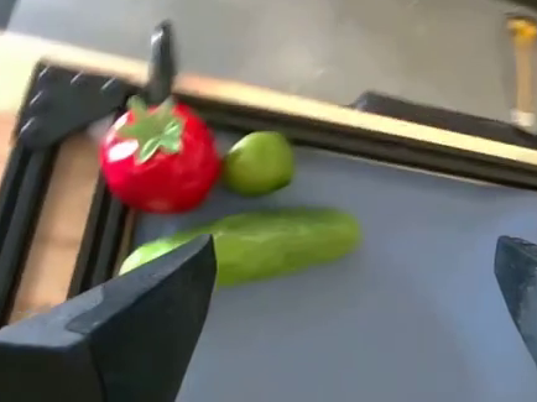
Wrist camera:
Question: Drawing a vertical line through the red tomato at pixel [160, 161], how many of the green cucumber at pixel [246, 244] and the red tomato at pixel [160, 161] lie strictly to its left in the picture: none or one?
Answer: none

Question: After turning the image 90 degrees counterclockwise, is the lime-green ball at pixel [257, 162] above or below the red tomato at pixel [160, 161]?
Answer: above

